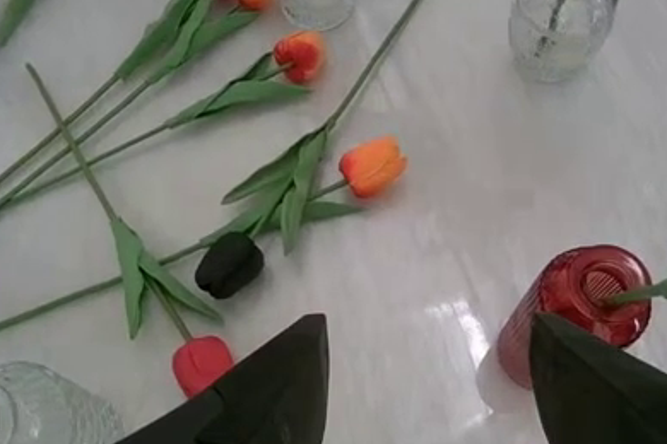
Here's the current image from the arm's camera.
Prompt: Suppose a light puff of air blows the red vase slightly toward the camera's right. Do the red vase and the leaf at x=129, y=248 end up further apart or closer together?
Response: further apart

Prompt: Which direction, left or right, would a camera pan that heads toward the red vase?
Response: right

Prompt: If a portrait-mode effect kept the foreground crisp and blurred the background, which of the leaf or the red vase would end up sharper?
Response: the red vase

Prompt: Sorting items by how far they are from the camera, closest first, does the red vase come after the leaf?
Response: no

